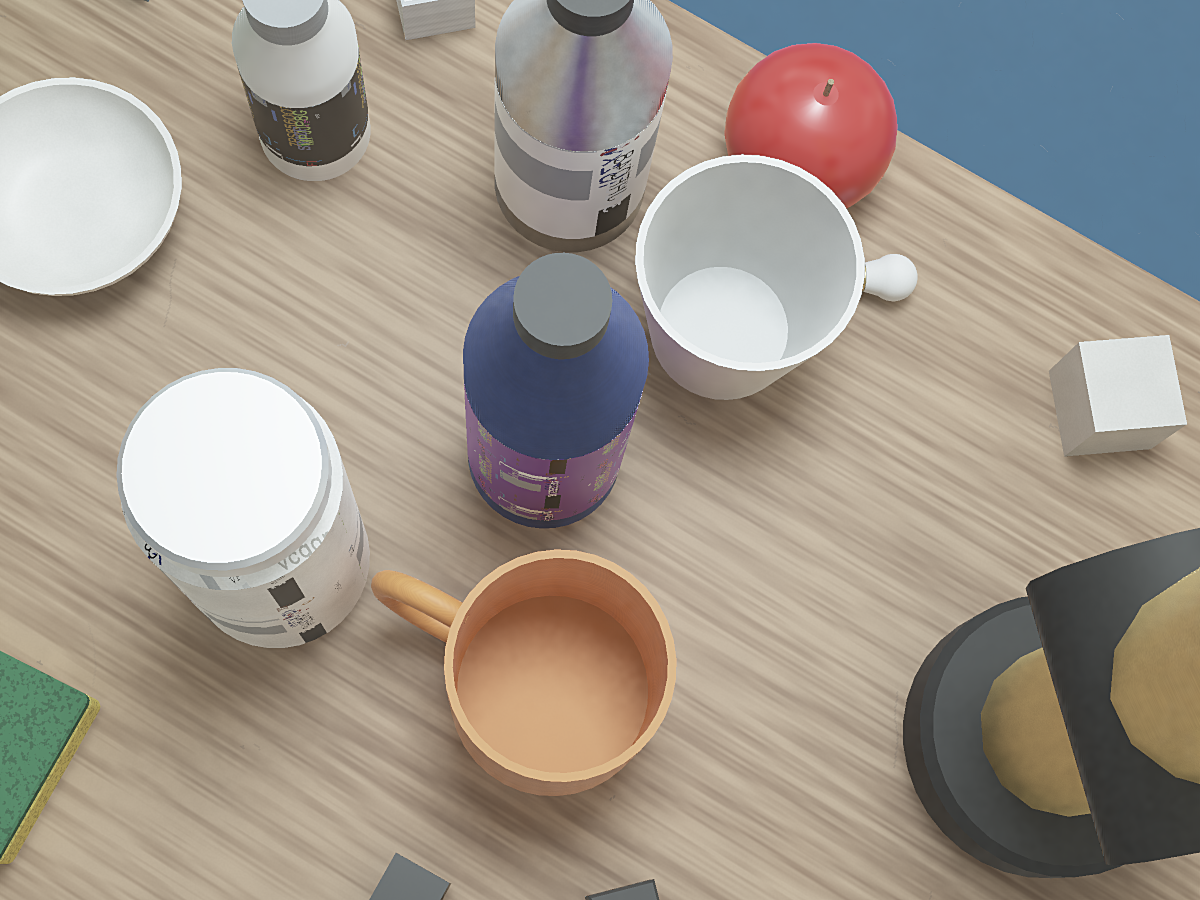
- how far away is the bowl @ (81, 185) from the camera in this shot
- about 691 mm
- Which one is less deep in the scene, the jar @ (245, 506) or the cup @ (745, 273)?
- the jar
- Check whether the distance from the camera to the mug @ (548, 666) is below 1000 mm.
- yes
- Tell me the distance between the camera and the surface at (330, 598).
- about 600 mm
